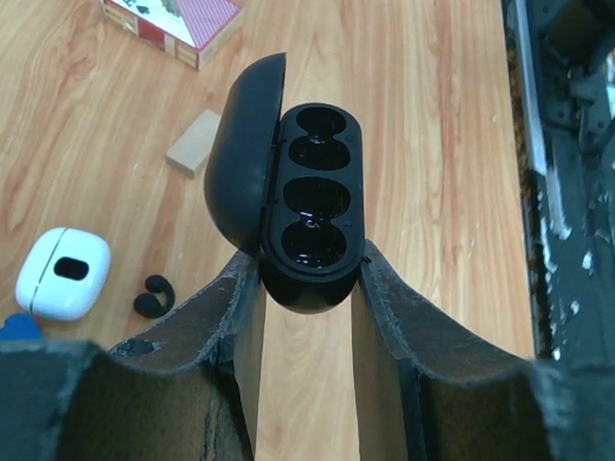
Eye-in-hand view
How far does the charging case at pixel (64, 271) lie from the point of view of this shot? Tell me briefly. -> Roughly 11.5 inches.
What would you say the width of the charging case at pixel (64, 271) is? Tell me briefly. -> 1.8 inches wide.
